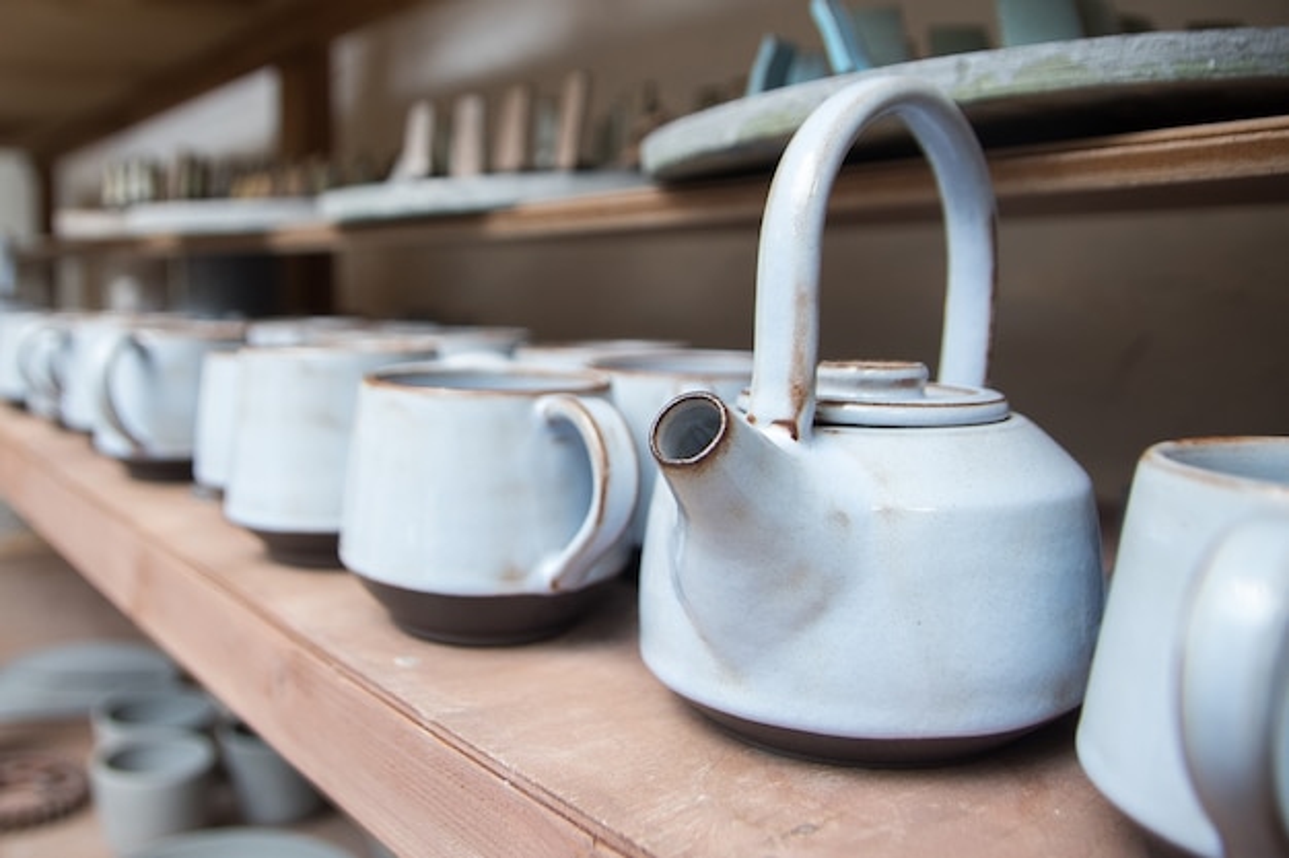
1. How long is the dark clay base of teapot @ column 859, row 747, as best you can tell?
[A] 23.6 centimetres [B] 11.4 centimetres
B
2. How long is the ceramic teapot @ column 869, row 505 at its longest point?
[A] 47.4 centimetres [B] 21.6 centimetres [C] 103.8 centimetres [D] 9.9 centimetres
B
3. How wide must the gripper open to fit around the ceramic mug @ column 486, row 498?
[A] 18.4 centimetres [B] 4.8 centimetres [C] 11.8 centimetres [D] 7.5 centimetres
C
